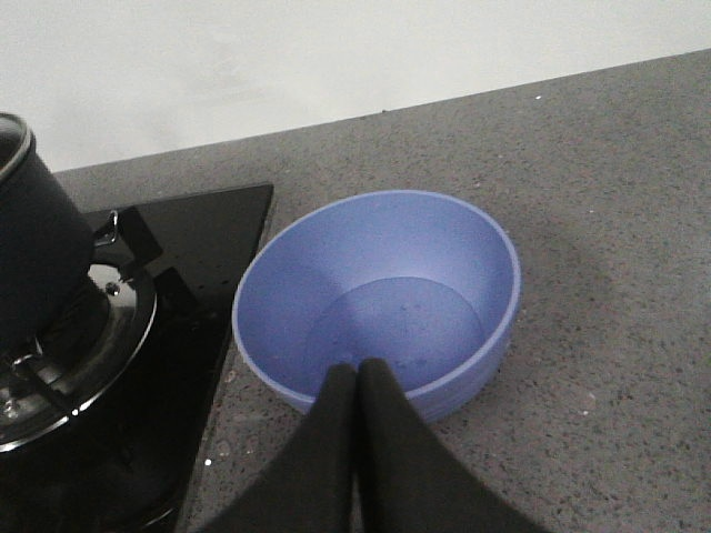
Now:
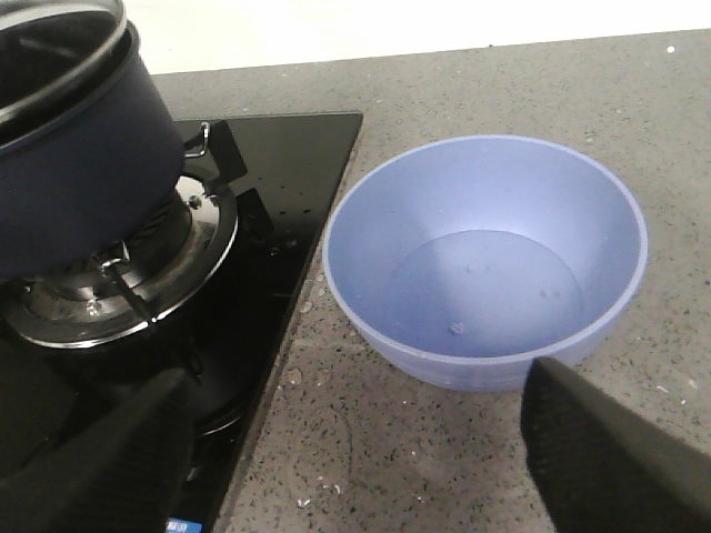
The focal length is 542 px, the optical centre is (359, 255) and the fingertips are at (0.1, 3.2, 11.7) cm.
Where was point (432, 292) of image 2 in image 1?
[348, 343]
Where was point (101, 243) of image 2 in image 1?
[12, 342]
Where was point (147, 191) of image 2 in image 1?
[55, 284]
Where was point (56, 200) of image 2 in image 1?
out of view
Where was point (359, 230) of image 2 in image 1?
[269, 294]
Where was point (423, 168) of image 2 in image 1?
[324, 228]
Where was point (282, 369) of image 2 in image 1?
[210, 443]
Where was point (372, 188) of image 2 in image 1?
[277, 253]
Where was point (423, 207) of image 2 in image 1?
[331, 264]
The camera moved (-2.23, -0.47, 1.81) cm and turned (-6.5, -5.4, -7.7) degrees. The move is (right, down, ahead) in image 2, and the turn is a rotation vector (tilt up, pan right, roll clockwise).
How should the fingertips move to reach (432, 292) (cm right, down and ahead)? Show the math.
In image 1: (348, 343)
Lens distortion: small
Without the rotation = (348, 343) rotated by (6.5, 5.4, 7.7) degrees = (391, 282)
Parallax in x = 391 − 432 = -41 px
Pixels from centre = 391 − 359 = 32 px
Depth = (focal length × move right − pixels from centre × move ahead) / parallax = (542 × (-2.23) − 32 × 1.81) / (-41) = (-1208.66 − 57.92) / (-41) = -1266.58 / (-41) = 30.9 cm
Right of the camera = (x − centre x) × depth / focal length = (432 − 359) × 30.9 / 542 = 4.2 cm
Down from the camera = (y − centre y) × depth / focal length = (292 − 255) × 30.9 / 542 = 2.1 cm
Offset = (right, down, depth) − fingertips = (4.2, 2.1, 30.9) − (0.1, 3.2, 11.7) = (4.1, -1.1, 19.2) cm
Between the fingers? no
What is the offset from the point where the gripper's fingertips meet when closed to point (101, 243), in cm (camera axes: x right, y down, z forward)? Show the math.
In image 1: (12, 342)
Lens distortion: small
Without the rotation = (12, 342) rotated by (6.5, 5.4, 7.7) degrees = (78, 236)
Parallax in x = 78 − 101 = -23 px
Pixels from centre = 78 − 359 = -281 px
Depth = (focal length × move right − pixels from centre × move ahead) / parallax = (542 × (-2.23) − (-281) × 1.81) / (-23) = (-1208.66 − (-508.61)) / (-23) = -700.05 / (-23) = 30.4 cm
Right of the camera = (x − centre x) × depth / focal length = (101 − 359) × 30.4 / 542 = -14.5 cm
Down from the camera = (y − centre y) × depth / focal length = (243 − 255) × 30.4 / 542 = -0.7 cm
Offset = (right, down, depth) − fingertips = (-14.5, -0.7, 30.4) − (0.1, 3.2, 11.7) = (-14.6, -3.9, 18.7) cm
Between the fingers? no
